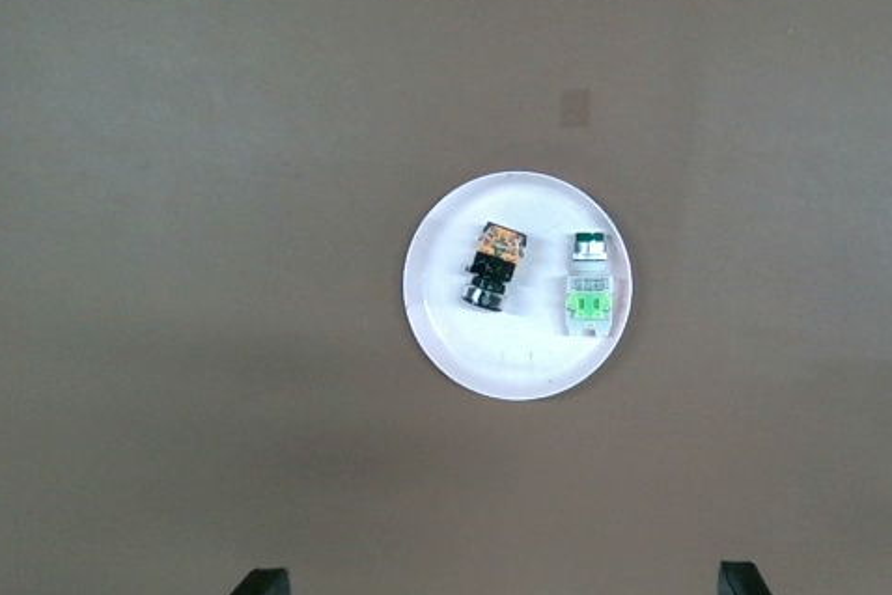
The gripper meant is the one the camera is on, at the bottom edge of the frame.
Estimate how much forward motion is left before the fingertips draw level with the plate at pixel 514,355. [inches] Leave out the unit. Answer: 17.3
